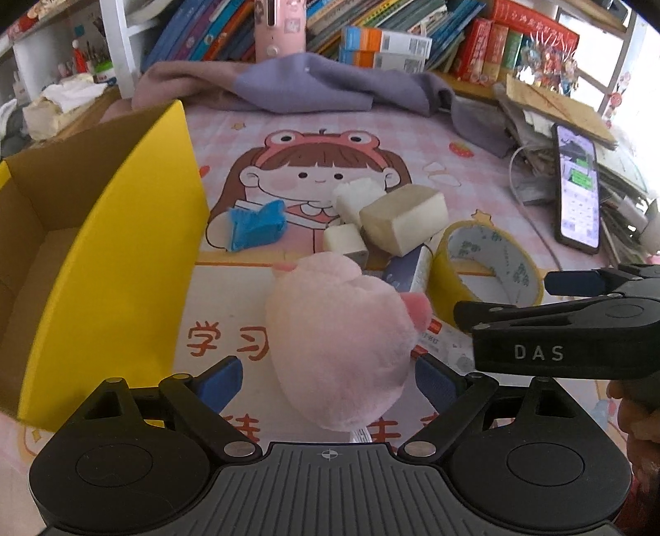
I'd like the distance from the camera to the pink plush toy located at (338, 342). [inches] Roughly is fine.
The camera is 5 inches from the pink plush toy located at (338, 342).
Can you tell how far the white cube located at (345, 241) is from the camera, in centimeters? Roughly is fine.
About 22 centimeters from the camera.
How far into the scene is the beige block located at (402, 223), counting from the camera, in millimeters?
195 millimeters, roughly.
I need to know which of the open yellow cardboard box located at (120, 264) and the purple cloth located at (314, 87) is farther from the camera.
The purple cloth is further.
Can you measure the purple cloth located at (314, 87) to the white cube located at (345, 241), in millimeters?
My estimate is 276 millimeters.
